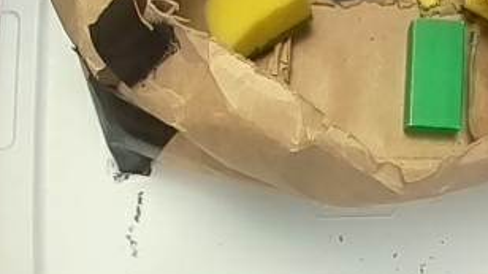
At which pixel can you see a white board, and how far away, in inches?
column 365, row 257, 11.3 inches
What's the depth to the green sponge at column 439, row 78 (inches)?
11.1 inches
